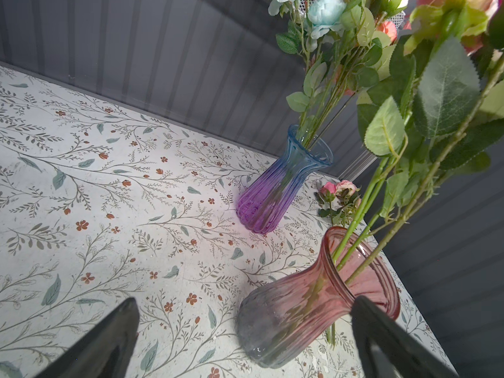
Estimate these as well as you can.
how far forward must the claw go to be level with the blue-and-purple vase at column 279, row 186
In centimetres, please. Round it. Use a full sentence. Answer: The approach depth from the fingertips to the blue-and-purple vase at column 279, row 186 is about 31 centimetres.
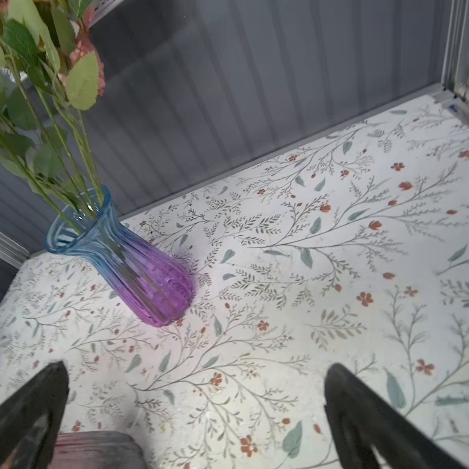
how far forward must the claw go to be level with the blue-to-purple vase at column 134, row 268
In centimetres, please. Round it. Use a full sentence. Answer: The approach depth from the fingertips to the blue-to-purple vase at column 134, row 268 is about 24 centimetres.
